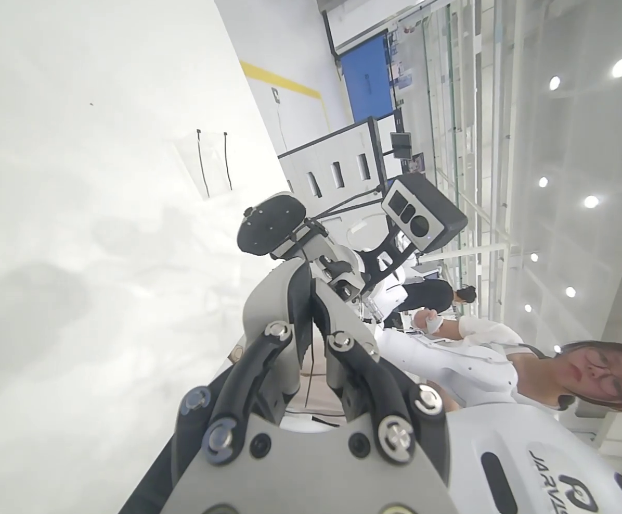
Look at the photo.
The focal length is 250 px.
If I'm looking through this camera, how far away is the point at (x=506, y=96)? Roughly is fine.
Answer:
3.6 m
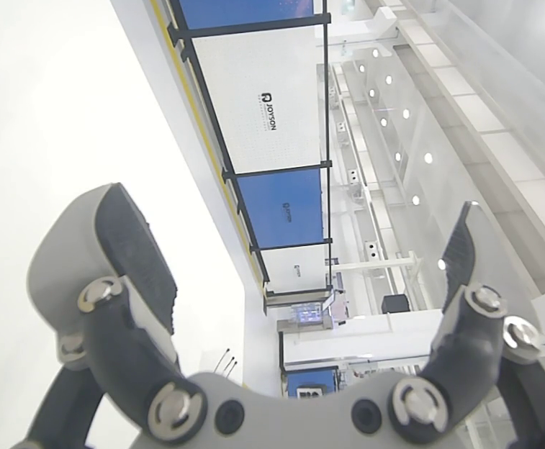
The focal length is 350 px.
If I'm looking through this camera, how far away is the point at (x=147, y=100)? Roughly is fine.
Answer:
0.5 m
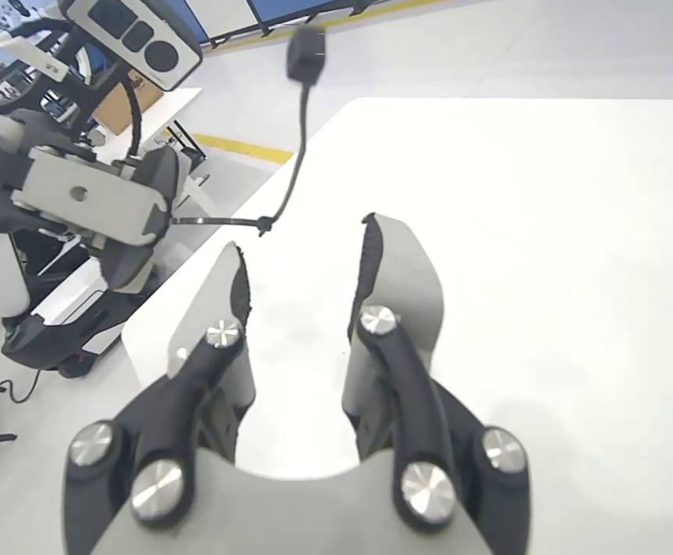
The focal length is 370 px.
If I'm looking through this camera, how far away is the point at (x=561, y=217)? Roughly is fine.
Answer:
0.3 m
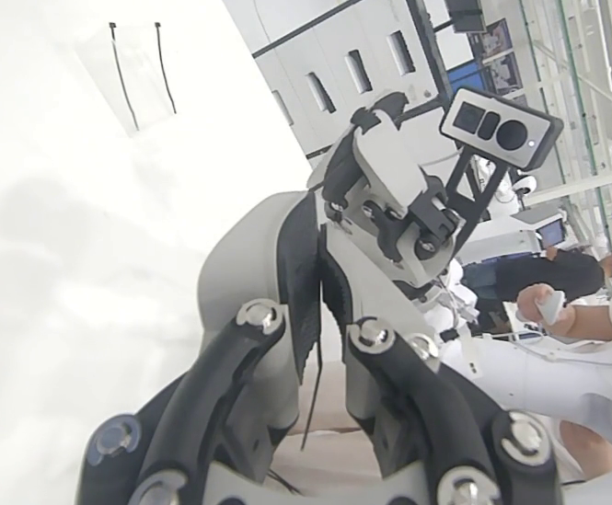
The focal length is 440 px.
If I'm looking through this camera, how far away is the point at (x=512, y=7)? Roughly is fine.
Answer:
4.1 m
